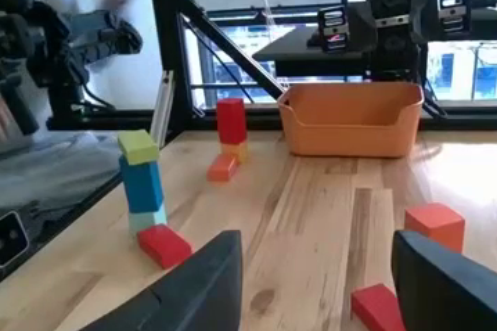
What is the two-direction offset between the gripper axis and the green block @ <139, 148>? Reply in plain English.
In the tool frame, pointing the fingers straight at the green block @ <139, 148> calls for a shift of 14cm to the left and 7cm down.

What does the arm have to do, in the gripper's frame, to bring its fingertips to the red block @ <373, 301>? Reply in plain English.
6cm to the right, 16cm down and 19cm forward, relative to the hand.

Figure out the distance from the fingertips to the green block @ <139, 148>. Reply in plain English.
Distance is 34cm.

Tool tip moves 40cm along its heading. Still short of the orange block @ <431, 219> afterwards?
no

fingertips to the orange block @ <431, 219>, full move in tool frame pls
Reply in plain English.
Measured from the fingertips in gripper coordinates, the orange block @ <431, 219> lies 9cm to the right, 8cm down and 18cm forward.

